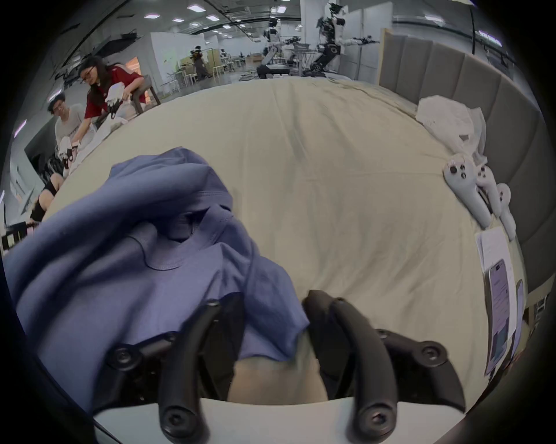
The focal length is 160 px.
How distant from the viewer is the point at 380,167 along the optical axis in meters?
0.18

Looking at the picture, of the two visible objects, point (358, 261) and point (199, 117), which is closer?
point (358, 261)

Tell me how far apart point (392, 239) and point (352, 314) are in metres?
0.09

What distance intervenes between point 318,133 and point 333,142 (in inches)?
1.14

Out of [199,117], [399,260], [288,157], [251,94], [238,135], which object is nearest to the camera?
[399,260]

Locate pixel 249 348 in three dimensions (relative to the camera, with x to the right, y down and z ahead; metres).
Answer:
(-0.020, 0.087, 0.092)

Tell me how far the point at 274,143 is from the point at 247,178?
0.07 meters

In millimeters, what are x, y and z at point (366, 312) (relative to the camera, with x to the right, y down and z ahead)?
(63, 64, 95)

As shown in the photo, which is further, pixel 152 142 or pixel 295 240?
pixel 152 142

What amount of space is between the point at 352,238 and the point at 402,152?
0.658ft

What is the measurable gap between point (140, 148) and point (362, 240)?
43.4 cm

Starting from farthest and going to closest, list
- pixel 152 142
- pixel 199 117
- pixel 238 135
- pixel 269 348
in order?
pixel 199 117 > pixel 152 142 > pixel 238 135 > pixel 269 348

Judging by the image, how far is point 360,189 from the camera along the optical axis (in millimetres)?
157

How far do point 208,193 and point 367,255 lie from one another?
147mm

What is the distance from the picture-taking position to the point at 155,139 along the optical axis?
0.867 feet

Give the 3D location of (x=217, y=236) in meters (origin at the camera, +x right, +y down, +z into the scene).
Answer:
(-0.050, 0.012, 0.129)

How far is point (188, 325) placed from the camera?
6.2 cm

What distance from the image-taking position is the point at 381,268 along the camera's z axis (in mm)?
112

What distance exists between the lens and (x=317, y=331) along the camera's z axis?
0.283ft

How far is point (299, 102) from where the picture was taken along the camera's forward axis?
30.8 cm

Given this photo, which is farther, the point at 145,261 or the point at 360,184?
the point at 360,184

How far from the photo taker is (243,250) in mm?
120

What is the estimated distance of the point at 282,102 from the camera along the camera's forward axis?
0.31 m
